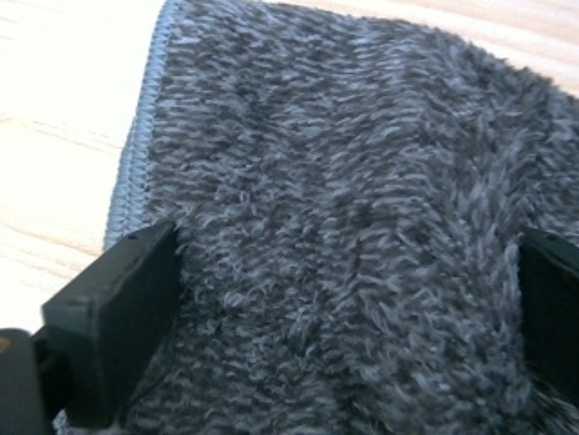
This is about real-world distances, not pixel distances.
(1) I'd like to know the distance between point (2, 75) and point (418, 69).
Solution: 12.5 cm
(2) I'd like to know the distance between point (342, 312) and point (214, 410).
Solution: 3.2 cm
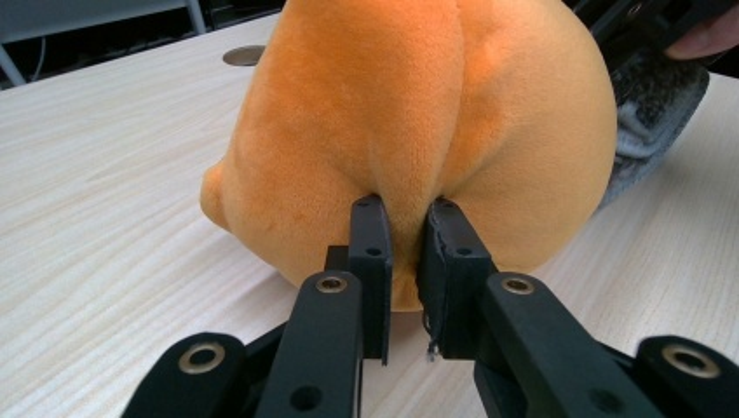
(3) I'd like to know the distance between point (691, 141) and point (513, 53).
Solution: 23.7 cm
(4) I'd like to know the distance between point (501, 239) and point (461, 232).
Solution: 3.2 cm
